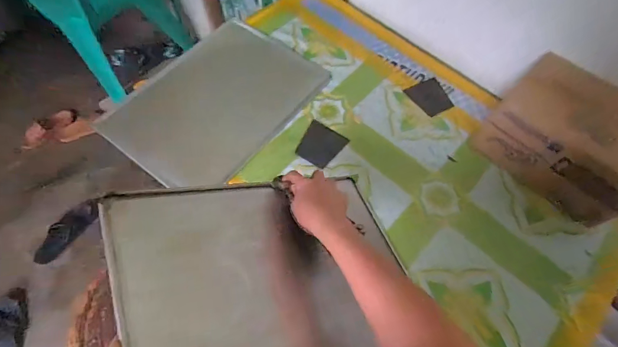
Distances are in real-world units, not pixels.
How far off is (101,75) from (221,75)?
0.934 m

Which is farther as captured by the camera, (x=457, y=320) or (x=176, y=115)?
(x=176, y=115)

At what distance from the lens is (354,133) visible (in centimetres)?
73.2

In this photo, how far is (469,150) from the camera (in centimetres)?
73.4

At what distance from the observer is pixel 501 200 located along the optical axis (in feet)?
2.285

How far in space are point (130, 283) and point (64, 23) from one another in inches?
57.38

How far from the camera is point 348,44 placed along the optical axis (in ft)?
2.856

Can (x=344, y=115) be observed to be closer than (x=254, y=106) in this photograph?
Yes

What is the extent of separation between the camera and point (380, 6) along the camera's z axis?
907mm

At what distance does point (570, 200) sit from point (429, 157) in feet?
0.870

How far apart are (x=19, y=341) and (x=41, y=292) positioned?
213 mm

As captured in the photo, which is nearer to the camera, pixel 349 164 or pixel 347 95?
pixel 349 164

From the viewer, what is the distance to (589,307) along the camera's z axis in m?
0.608

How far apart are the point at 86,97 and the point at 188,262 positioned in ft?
7.329

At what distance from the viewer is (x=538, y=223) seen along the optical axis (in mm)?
637

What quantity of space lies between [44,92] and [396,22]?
2.201 m

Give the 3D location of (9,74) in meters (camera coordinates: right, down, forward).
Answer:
(-1.747, -0.581, 1.940)

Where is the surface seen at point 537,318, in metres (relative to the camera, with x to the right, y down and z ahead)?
(0.405, 0.258, 0.589)

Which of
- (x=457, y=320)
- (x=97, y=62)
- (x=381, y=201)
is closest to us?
(x=457, y=320)

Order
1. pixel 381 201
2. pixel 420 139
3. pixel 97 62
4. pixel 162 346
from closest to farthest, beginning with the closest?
pixel 162 346 < pixel 381 201 < pixel 420 139 < pixel 97 62

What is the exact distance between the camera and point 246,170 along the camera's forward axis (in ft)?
2.285

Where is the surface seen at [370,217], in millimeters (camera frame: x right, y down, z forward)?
(119, 86, 649)

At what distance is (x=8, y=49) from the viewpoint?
1.899 m
